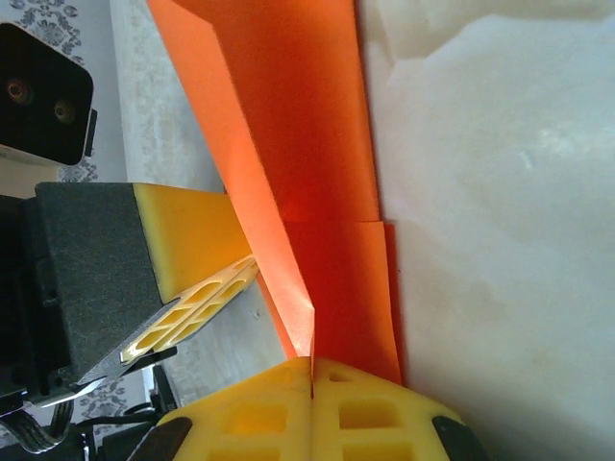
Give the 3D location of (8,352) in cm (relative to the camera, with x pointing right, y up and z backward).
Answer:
(-9.0, -3.5, -11.2)

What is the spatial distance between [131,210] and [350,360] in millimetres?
71

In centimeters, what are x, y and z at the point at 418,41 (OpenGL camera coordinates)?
(2.0, 3.4, -6.6)

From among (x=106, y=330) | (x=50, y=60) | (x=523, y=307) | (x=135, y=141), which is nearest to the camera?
(x=523, y=307)

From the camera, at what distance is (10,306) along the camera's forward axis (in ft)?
0.367

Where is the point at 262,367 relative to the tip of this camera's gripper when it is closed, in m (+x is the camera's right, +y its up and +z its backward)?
(-0.019, -0.018, -0.058)

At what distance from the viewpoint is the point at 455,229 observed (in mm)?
64

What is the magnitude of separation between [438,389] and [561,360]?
26 millimetres

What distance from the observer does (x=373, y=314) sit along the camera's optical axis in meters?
0.074

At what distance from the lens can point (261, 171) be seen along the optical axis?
0.071 meters

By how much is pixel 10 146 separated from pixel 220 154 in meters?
0.102

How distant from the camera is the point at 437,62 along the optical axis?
0.063 metres

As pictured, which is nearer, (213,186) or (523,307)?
(523,307)

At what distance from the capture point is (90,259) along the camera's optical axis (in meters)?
0.104

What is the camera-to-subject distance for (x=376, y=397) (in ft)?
0.232

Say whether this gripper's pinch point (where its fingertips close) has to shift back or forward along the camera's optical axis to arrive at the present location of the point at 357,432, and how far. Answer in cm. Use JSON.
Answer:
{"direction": "back", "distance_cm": 3.4}

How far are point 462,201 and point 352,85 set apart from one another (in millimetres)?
29

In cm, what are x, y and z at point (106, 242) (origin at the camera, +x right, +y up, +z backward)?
(-5.6, -0.2, -10.4)

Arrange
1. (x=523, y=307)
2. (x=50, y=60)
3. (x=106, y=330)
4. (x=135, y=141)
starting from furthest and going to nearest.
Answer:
(x=135, y=141), (x=50, y=60), (x=106, y=330), (x=523, y=307)

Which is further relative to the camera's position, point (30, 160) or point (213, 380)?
point (213, 380)

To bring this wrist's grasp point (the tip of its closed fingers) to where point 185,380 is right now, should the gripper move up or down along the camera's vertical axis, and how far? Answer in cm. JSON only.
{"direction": "down", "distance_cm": 8.7}

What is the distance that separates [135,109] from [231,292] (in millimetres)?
308

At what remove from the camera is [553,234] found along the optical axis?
5.1 cm

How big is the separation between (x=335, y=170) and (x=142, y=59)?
301 mm

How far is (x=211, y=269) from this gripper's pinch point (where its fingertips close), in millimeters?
40

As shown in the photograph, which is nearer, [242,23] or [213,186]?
[242,23]

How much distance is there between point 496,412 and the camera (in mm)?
62
